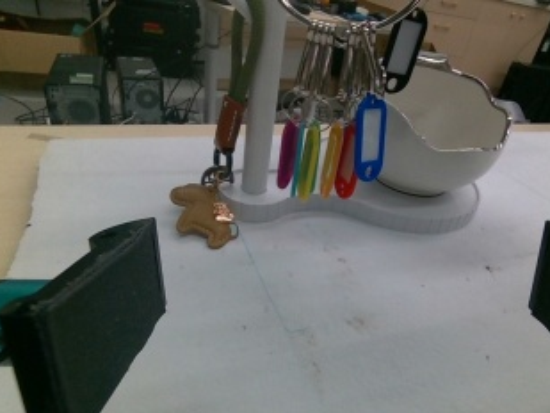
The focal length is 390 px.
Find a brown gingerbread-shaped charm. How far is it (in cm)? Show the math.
Pixel: (207, 218)
Endpoints: (177, 222), (229, 209)
Size in the image = sqrt((229 - 177)**2 + (222 - 209)**2) = 54 px
Real size ~ 3.7 cm
Distance = focal length * real size / size in the image = 390 * 3.7 / 54 = 26.7 cm
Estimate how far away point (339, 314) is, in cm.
22.8
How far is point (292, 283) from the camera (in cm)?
24.2
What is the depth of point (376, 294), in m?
0.246
